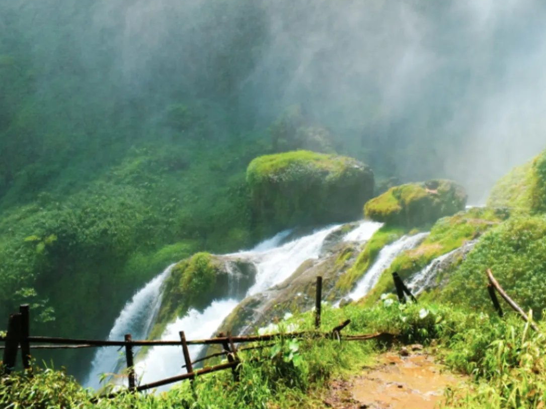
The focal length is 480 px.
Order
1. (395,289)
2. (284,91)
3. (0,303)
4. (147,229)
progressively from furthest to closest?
(284,91) > (147,229) > (0,303) > (395,289)

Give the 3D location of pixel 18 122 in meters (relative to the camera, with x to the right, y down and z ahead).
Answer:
(-16.01, -5.20, 30.41)

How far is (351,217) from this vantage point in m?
20.8

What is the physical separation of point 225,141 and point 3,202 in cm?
1291

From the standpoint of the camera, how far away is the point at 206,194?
84.9ft

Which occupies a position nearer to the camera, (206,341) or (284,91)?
(206,341)

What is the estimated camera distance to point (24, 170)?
2791 cm

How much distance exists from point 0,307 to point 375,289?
1595 centimetres

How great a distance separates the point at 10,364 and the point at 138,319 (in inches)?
585

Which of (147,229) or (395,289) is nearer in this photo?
(395,289)

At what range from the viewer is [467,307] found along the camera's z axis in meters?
8.17

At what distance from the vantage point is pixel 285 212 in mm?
22142

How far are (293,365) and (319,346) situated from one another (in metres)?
0.62

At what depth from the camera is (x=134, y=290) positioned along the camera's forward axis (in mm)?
21349

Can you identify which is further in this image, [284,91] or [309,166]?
[284,91]

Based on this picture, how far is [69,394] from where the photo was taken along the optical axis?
12.4ft

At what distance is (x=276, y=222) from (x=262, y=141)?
27.3 feet

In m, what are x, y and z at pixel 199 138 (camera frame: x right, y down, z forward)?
(-4.69, -4.25, 30.70)

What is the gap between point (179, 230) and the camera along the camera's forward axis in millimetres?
24101

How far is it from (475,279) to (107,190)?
821 inches

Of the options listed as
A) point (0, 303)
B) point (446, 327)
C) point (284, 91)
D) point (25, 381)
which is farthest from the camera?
point (284, 91)

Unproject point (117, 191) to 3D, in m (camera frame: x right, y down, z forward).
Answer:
(-8.15, -0.68, 25.26)

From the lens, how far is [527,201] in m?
11.0
